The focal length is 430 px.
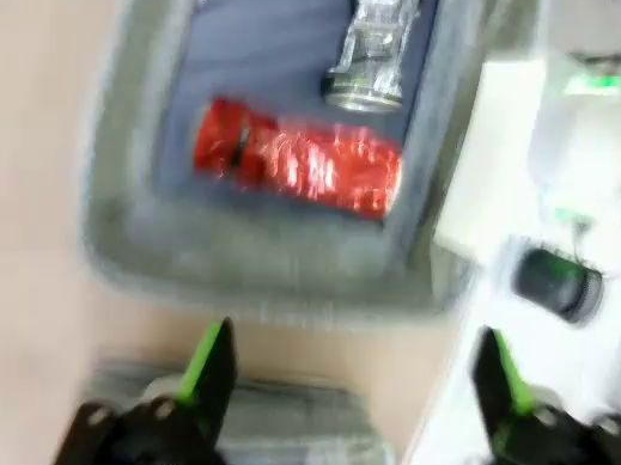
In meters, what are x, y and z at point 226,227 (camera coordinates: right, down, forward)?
(-0.055, -0.003, 0.279)

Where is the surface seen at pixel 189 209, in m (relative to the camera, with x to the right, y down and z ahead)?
(-0.080, -0.015, 0.280)

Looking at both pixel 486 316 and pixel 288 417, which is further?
pixel 486 316

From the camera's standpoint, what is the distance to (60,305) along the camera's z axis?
0.28 metres

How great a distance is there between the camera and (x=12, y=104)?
0.25 meters

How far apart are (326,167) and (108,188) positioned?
122 mm

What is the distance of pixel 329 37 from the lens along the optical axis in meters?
0.28

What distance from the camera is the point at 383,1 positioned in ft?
0.83

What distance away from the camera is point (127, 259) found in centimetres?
22.0

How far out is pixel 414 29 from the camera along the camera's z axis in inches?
11.23

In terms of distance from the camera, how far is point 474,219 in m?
0.25

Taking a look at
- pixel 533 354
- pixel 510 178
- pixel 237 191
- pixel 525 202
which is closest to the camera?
pixel 510 178

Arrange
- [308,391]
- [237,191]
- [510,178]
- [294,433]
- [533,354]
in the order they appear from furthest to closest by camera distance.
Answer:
[533,354] → [308,391] → [237,191] → [294,433] → [510,178]

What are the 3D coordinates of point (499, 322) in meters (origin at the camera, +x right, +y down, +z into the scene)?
(0.251, 0.120, 0.533)

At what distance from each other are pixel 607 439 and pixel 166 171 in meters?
0.27

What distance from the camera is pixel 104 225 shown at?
0.21 metres

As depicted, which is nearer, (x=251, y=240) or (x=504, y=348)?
(x=504, y=348)

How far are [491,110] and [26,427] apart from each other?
44.3cm

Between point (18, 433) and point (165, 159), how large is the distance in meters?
0.28

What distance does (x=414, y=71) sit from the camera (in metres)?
0.29

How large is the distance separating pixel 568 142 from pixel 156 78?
0.41 metres

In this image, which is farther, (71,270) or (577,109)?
(577,109)

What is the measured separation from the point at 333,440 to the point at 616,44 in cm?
149.4
